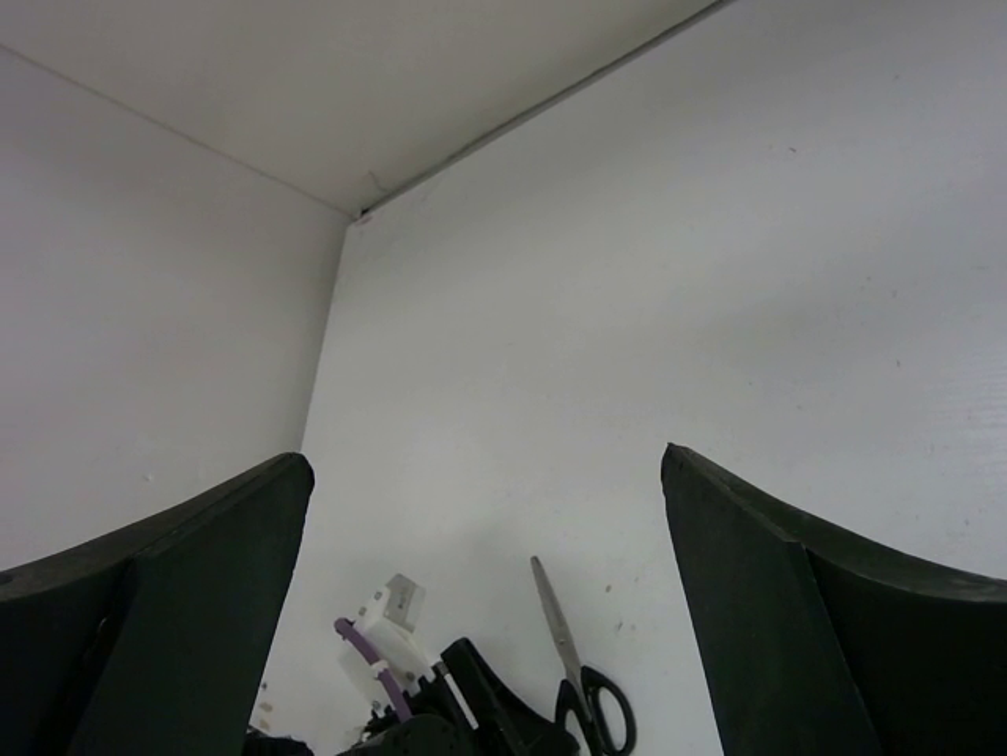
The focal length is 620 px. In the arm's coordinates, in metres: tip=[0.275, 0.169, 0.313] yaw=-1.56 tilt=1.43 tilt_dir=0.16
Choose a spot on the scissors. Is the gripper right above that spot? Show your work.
Scissors: at (578, 700)
Where the gripper would land: (877, 596)
Offset right in the picture ≈ -0.206 m
Offset up in the picture ≈ -0.046 m
Picture right, in the arm's axes = (cos(yaw), sin(yaw)) = (cos(-1.56), sin(-1.56)) = (0.011, -1.000)
Picture up, in the arm's axes = (-sin(yaw), cos(yaw)) = (1.000, 0.011)
Move = offset right × picture right + offset up × picture up = -0.206 × (0.011, -1.000) + (-0.046) × (1.000, 0.011) = (-0.048, 0.205) m
Goal = tip + move = (0.275, 0.169) + (-0.048, 0.205) = (0.227, 0.374) m
Length of the move = √((-0.048)² + 0.205²) = 0.211 m
Lined up (within 0.02 m)? 0.211 ≥ 0.02, so no
